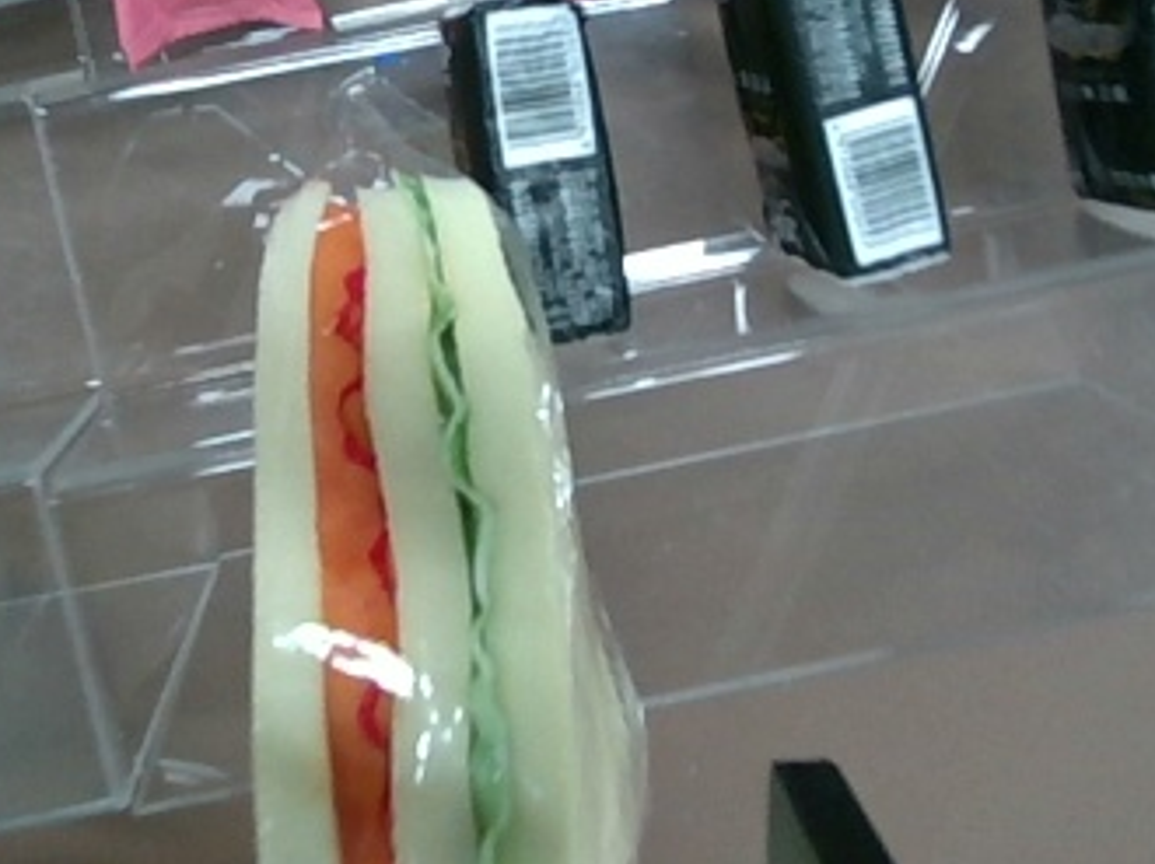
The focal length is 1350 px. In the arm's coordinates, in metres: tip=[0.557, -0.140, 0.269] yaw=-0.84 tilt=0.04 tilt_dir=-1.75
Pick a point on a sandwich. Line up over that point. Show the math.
Sandwich: pixel (442, 697)
Where the gripper would land: (400, 583)
Offset right in the picture: about 0.007 m
Offset up in the picture: about -0.014 m
Picture right, in the arm's axes = (cos(yaw), sin(yaw)) = (cos(-0.84), sin(-0.84)) = (0.667, -0.745)
Picture up, in the arm's axes = (-sin(yaw), cos(yaw)) = (0.745, 0.667)
Move = offset right * picture right + offset up * picture up = 0.007 * (0.667, -0.745) + (-0.014) * (0.745, 0.667) = (-0.006, -0.015) m
Goal = tip + move = (0.557, -0.140) + (-0.006, -0.015) = (0.551, -0.155) m
Length of the move = sqrt((-0.006)^2 + (-0.015)^2) = 0.016 m
Already lined up (within 0.02 m)? 0.016 < 0.02, so yes
